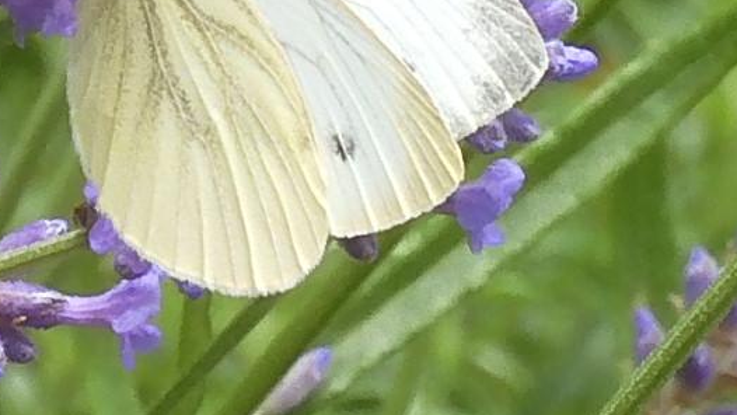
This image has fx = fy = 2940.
From where the picture was taken, the narrow green leaf at (444, 236) is about 19 cm away.
As far as I can tell, the white butterfly is 17 cm from the camera.
